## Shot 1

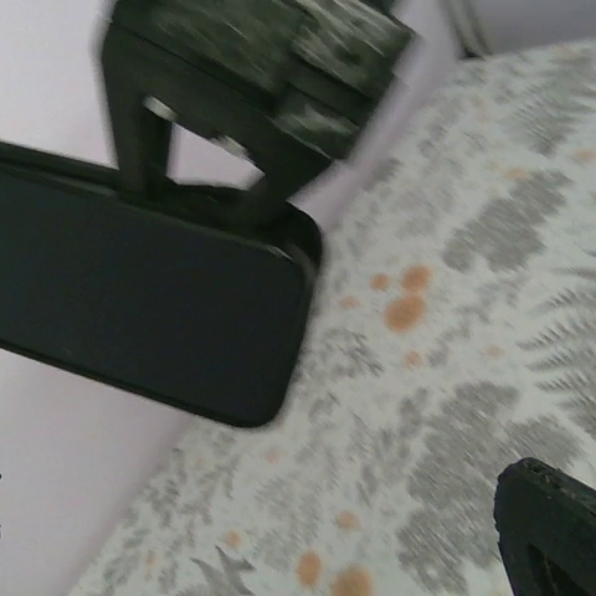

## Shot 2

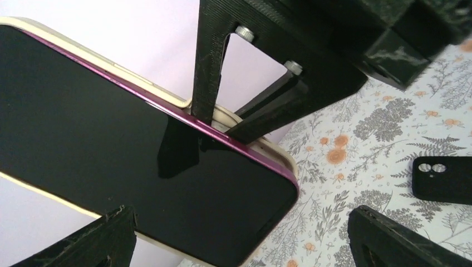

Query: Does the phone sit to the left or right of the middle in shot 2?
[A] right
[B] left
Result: [B]
